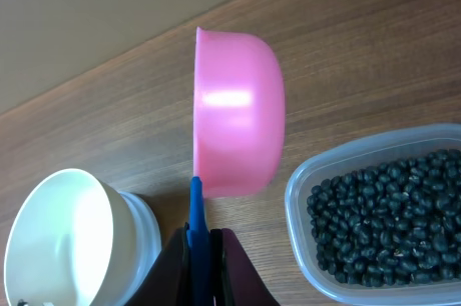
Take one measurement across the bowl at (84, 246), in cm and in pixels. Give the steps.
Actual span ≈ 18.1 cm
Edges: (9, 237), (159, 237)
Span in pixels = 159 - 9 = 150 px
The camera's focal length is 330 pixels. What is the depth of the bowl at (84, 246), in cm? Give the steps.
Distance from the camera = focal length × actual span / span in pixels = 330 × 18.1 / 150 = 39.8 cm
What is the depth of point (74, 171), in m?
0.369
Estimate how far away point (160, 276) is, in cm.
6.5
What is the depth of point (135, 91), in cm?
52.1
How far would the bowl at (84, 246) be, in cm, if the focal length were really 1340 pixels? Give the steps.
Distance from the camera = focal length × actual span / span in pixels = 1340 × 18.1 / 150 = 161.7 cm
